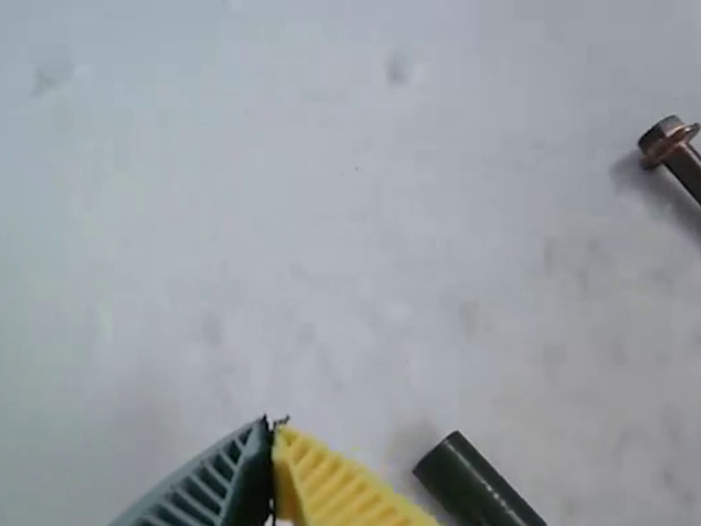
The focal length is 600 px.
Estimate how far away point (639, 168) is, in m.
0.215
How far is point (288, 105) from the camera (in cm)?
23.2
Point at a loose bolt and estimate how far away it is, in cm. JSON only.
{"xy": [690, 164], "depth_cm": 20.2}
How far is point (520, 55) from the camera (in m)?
0.238
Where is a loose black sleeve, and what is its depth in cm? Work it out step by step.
Position in the image: (481, 498)
Opposite edges: (456, 521), (503, 477)
Span in the image = sqrt((503 - 456)^2 + (521 - 477)^2) = 64 px
Actual span ≈ 1.7 cm
Depth = focal length * actual span / span in the image = 600 * 1.7 / 64 = 15.9 cm
